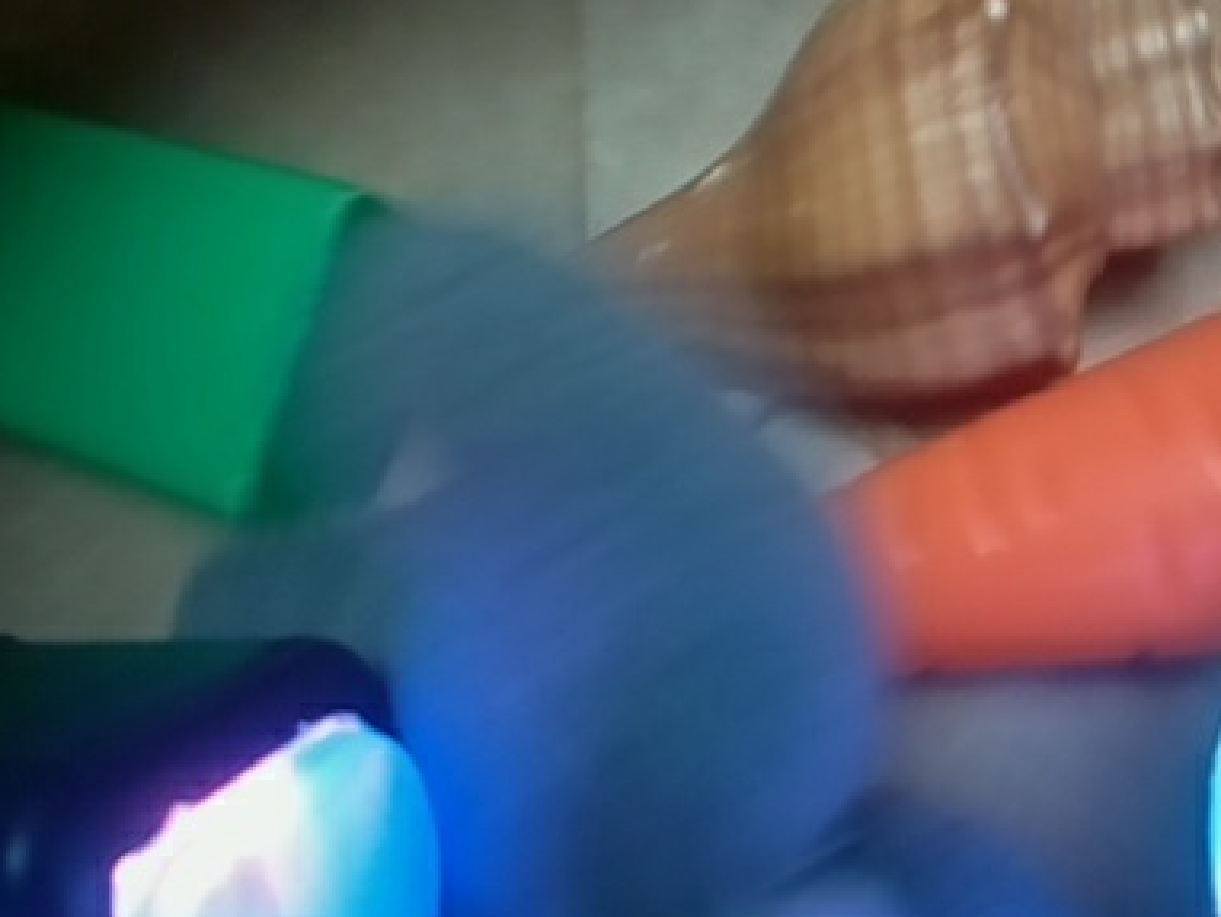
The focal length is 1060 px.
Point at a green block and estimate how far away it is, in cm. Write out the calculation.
Location: (97, 289)
Edges: (47, 446), (134, 135)
Span in pixels = sqrt((134 - 47)**2 + (446 - 135)**2) = 323 px
Physical span ~ 2.9 cm
Distance from the camera = focal length * physical span / span in pixels = 1060 * 2.9 / 323 = 9.5 cm
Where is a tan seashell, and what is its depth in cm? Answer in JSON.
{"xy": [1014, 110], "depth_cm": 7.0}
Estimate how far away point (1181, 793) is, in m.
0.084
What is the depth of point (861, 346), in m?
0.077
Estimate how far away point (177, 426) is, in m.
0.087
